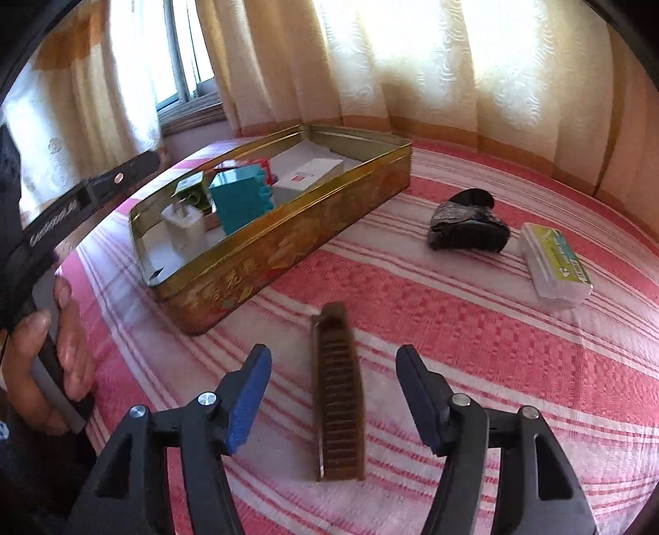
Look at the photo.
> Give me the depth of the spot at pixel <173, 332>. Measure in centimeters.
16.2
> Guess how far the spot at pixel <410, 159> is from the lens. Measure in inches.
9.6
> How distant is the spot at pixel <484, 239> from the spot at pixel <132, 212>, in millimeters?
360
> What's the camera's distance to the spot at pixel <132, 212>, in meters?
0.219
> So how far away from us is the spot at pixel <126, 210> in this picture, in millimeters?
364
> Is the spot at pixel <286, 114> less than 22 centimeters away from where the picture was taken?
No
